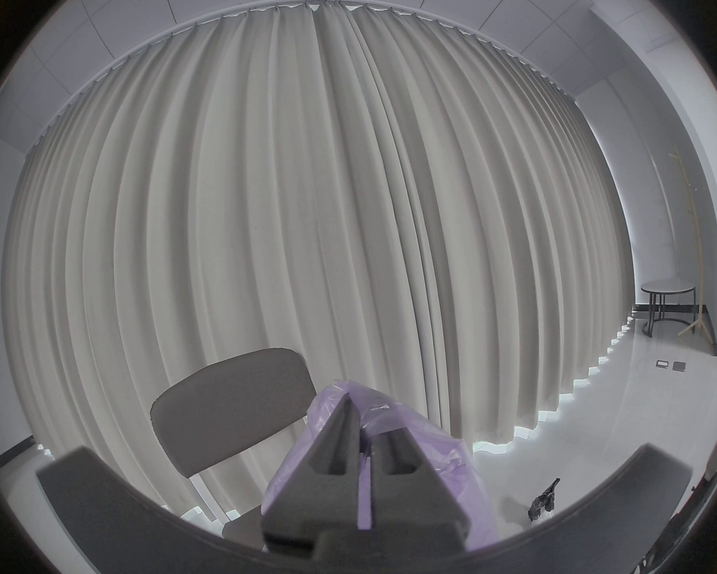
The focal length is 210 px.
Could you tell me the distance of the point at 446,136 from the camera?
0.687 metres

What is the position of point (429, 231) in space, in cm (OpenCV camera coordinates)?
(24.4, -19.1, 67.7)

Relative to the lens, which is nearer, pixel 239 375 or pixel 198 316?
pixel 239 375

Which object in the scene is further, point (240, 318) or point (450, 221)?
point (450, 221)

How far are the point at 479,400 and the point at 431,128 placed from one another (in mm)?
1113

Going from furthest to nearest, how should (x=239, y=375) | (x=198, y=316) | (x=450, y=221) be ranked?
(x=450, y=221), (x=198, y=316), (x=239, y=375)

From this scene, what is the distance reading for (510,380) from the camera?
0.688 meters

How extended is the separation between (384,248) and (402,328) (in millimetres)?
242

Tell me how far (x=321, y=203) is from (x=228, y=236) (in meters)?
0.297

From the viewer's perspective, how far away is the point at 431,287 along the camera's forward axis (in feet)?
1.958

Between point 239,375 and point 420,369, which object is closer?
point 239,375

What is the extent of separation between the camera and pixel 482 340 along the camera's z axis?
70.2 centimetres

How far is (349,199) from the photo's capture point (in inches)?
23.23

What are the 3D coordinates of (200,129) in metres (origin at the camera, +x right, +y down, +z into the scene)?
(-0.549, -0.550, 0.488)

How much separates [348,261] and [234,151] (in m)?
0.557

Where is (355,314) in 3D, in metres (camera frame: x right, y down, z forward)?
(-0.007, 0.075, 0.567)

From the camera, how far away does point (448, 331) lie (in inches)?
26.69

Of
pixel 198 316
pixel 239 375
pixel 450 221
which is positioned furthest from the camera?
pixel 450 221

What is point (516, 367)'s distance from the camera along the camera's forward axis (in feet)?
2.228

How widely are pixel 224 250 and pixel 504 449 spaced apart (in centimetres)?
146.0

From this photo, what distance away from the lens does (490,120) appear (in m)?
0.677

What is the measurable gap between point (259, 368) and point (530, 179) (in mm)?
1271

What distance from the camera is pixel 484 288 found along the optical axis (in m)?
0.709
